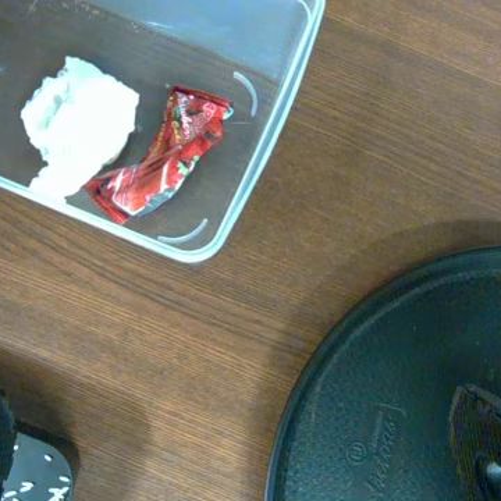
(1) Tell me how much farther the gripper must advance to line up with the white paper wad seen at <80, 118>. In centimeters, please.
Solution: About 24.5 centimeters.
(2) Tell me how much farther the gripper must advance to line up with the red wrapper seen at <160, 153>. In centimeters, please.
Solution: About 23.3 centimeters.
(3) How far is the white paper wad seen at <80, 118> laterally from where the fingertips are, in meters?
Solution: 0.106 meters to the left.
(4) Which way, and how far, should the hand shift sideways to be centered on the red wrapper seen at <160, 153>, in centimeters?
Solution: 5.0 centimeters to the left.
